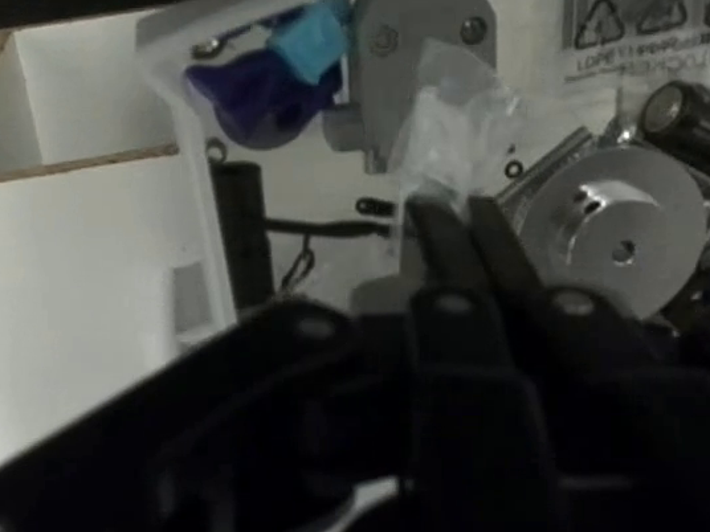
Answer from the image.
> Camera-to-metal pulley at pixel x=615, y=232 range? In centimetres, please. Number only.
22
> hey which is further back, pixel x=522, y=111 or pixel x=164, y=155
pixel x=164, y=155
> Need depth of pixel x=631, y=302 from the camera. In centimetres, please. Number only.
23
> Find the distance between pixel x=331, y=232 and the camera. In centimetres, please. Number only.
21
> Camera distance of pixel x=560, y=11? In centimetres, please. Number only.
19
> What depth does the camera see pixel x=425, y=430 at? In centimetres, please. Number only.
10
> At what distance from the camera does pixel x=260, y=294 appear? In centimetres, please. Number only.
21
